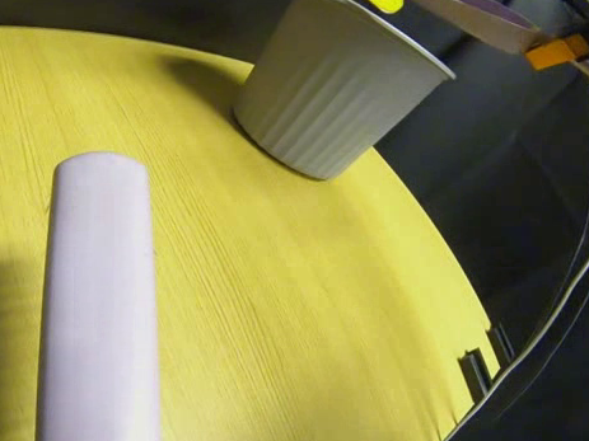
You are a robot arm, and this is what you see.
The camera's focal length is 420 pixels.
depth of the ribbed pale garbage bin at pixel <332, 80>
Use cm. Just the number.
42.6
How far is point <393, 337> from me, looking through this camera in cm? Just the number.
43.1
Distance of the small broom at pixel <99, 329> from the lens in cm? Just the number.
10.2
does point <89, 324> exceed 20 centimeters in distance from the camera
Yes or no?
no
